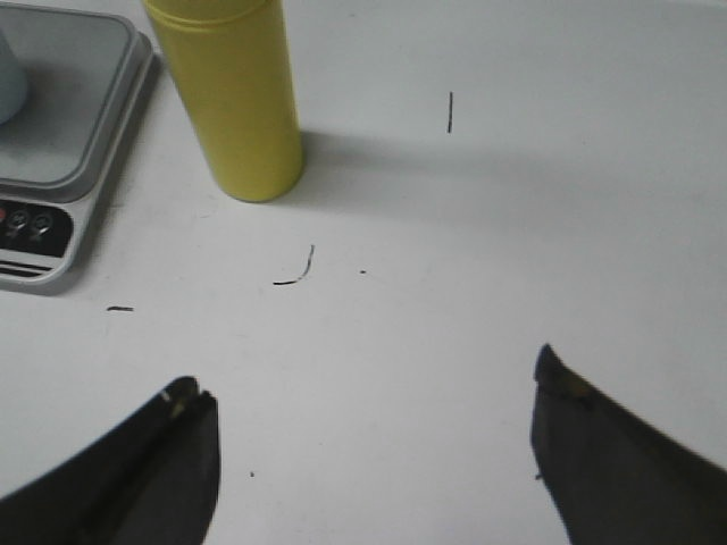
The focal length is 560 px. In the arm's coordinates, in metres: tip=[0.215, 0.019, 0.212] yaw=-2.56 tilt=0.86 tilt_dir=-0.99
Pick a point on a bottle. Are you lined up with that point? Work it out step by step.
Bottle: at (233, 95)
Spot straight below the gripper: (373, 506)
Gap right in the picture ≈ -0.067 m
Gap up in the picture ≈ 0.179 m
Picture right, in the arm's axes = (cos(yaw), sin(yaw)) = (cos(-2.56), sin(-2.56)) = (-0.836, -0.549)
Picture up, in the arm's axes = (-sin(yaw), cos(yaw)) = (0.549, -0.836)
Move = gap right × picture right + gap up × picture up = -0.067 × (-0.836, -0.549) + 0.179 × (0.549, -0.836) = (0.154, -0.113) m
Goal = tip + move = (0.215, 0.019) + (0.154, -0.113) = (0.369, -0.094) m
Distance to move = √(0.154² + (-0.113)²) = 0.191 m
Lined up (within 0.02 m)? 0.191 ≥ 0.02, so no
